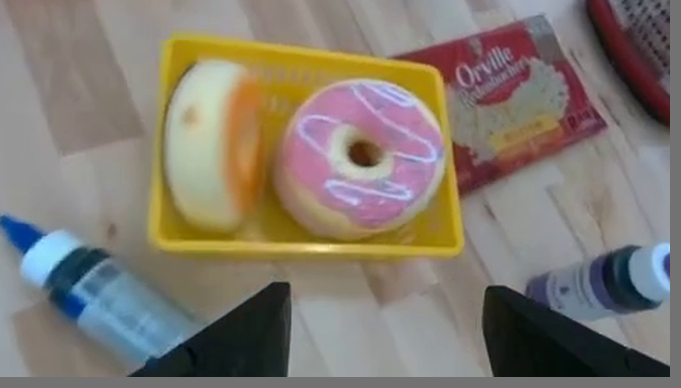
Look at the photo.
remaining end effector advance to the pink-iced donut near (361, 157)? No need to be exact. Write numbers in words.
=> one hundred sixty-one millimetres
